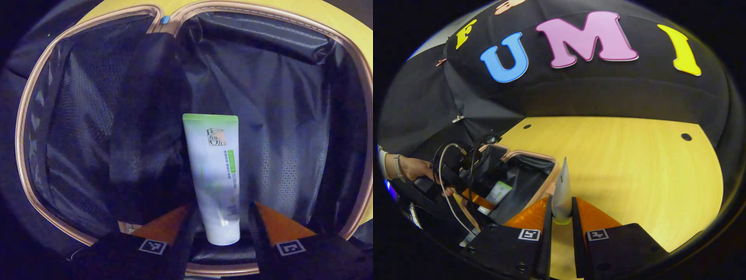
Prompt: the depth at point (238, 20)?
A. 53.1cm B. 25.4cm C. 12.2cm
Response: C

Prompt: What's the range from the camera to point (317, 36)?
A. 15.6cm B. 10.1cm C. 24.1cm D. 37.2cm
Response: B

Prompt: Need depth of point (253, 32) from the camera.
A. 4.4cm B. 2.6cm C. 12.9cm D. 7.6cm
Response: C

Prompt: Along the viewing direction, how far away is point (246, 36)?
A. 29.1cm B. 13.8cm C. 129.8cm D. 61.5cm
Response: B

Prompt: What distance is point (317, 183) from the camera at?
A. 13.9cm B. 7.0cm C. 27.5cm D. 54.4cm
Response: A

